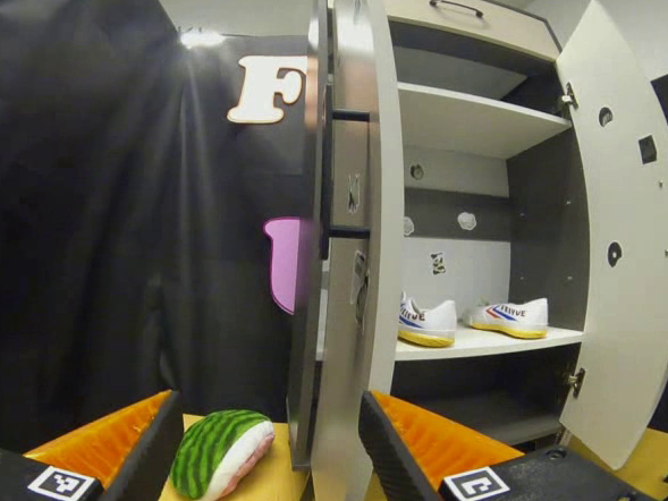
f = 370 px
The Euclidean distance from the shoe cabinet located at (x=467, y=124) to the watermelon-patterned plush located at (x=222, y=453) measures 0.785 metres.
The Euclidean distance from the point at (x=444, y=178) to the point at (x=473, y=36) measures 0.364 metres.
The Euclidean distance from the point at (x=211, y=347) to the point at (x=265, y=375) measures 0.191 metres.
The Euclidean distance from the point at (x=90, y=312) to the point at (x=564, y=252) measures 1.034 metres.
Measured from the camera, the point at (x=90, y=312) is 0.699 metres away.
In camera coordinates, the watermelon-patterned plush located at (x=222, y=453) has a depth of 0.442 metres.
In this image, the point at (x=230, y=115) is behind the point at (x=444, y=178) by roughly 0.272 metres.
